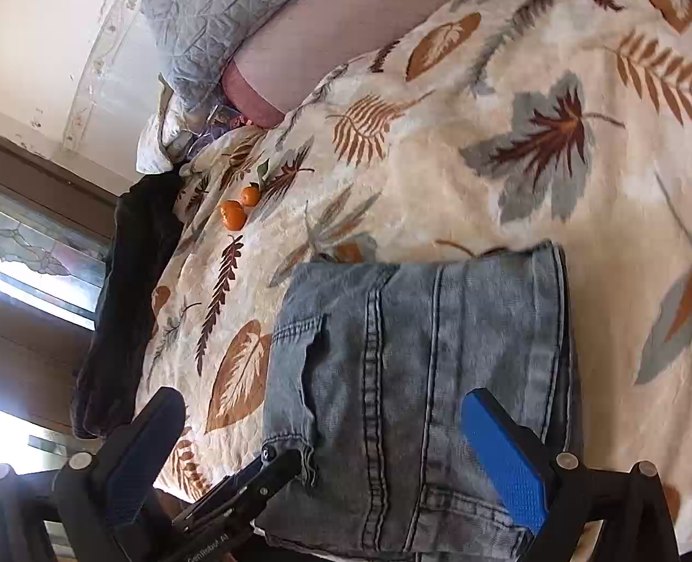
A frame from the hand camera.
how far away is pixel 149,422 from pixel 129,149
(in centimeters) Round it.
Looks like 141 cm.
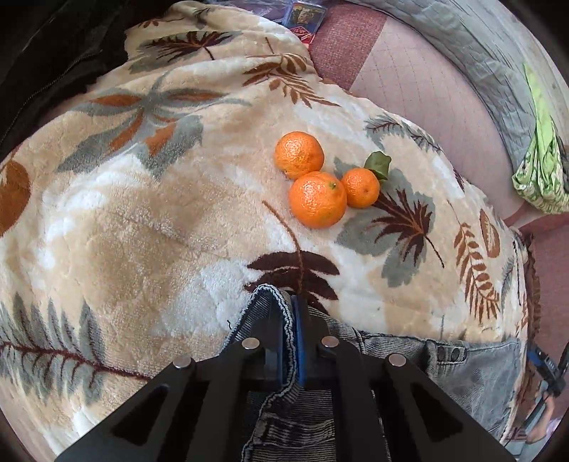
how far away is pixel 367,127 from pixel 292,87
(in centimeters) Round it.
Looks like 11 cm.
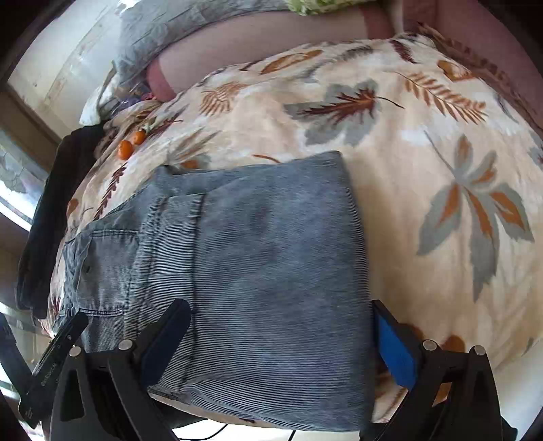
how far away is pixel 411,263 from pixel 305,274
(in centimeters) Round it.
Looks like 7 cm.
